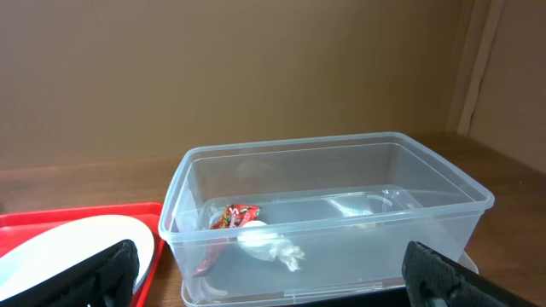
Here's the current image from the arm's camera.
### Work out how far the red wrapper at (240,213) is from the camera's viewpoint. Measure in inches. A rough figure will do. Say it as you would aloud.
Fifteen inches.

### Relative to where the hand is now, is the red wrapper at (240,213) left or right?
Left.

